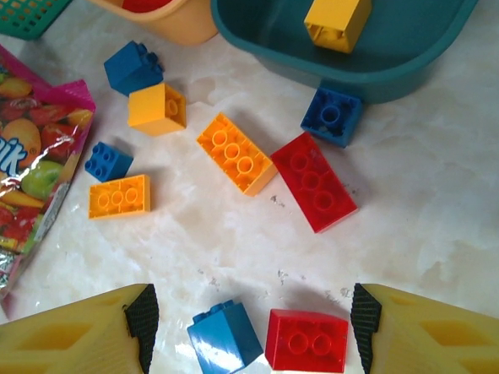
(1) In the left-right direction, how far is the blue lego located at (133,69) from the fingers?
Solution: 10.7 centimeters left.
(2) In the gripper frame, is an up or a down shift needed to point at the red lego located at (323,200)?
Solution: Down.
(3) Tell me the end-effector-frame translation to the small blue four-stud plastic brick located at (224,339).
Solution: 1.9 centimeters left; 11.9 centimeters down; 7.9 centimeters forward.
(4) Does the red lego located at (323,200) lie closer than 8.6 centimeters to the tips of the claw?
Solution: No.
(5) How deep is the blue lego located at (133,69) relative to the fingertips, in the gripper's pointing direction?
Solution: Roughly 24.1 centimeters.
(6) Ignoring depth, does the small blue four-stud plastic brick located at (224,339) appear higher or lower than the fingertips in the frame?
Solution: Lower.
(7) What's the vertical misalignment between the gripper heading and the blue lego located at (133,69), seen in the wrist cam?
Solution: 2.8 centimeters up.
